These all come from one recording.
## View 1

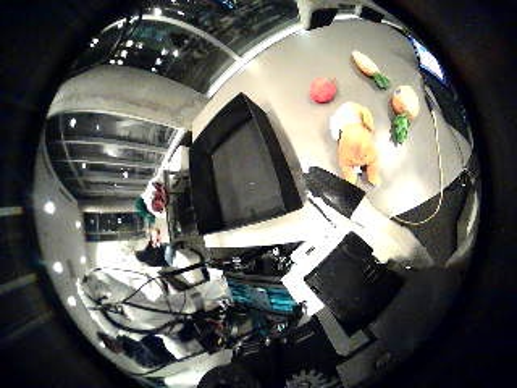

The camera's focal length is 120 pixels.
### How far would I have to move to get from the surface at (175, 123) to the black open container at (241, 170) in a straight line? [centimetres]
160.5 centimeters

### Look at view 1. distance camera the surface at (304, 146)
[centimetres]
34.7 centimeters

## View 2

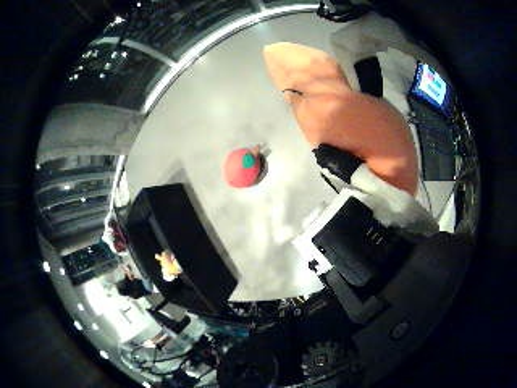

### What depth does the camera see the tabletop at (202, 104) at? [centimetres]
31.4 centimeters

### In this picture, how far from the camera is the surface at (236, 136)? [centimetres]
29.2 centimeters

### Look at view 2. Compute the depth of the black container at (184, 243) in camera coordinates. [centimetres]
27.4 centimeters

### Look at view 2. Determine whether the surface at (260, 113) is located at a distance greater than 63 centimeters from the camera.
no

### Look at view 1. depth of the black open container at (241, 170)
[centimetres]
48.9 centimeters

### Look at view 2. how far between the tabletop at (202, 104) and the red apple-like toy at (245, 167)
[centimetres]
29.0 centimeters

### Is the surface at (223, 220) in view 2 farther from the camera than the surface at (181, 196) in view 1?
no

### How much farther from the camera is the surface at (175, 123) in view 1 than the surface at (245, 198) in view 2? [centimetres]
103.4 centimeters

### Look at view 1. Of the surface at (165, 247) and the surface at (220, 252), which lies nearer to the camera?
the surface at (220, 252)

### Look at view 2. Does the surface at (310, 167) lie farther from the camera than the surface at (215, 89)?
no

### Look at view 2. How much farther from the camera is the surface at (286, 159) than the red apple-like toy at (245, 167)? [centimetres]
3.6 centimeters

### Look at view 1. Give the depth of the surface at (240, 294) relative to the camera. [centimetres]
40.5 centimeters

